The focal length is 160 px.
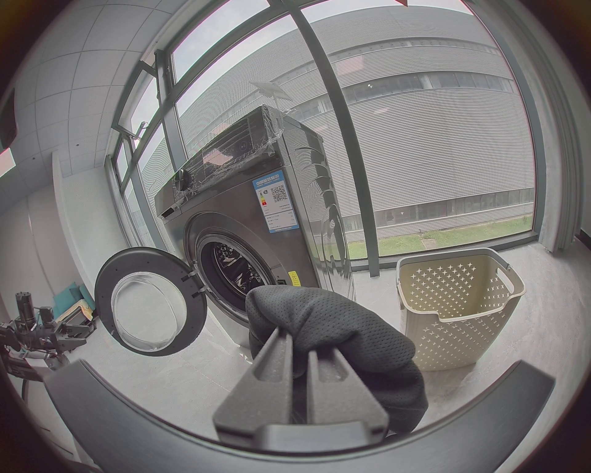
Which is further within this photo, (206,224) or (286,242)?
(206,224)

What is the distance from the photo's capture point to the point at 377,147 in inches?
31.43

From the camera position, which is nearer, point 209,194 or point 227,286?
point 209,194

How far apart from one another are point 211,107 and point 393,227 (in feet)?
5.671

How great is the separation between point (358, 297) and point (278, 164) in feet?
2.777

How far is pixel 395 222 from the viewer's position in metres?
0.924

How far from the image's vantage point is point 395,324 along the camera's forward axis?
0.594 meters

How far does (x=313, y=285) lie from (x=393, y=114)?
1010mm

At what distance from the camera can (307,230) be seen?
30.2 cm

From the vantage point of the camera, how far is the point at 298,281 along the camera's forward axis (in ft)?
1.143

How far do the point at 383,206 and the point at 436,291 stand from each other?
1.969 ft

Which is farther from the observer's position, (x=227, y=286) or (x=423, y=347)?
(x=227, y=286)

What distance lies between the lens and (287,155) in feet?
0.885

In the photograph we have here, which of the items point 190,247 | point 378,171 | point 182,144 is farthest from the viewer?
point 182,144

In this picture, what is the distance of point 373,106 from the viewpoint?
2.314ft

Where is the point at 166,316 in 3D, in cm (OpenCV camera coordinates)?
(-43.6, 27.2, 40.9)

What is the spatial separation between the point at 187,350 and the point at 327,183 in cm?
119.4

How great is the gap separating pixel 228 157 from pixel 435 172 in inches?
42.19

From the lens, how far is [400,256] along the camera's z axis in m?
0.966

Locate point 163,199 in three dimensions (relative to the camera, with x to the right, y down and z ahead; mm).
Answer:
(-459, -126, 447)

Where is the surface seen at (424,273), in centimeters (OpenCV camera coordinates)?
(45.7, 13.3, 46.4)

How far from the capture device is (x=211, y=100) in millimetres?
1017

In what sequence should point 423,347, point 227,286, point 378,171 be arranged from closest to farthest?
point 423,347 → point 227,286 → point 378,171
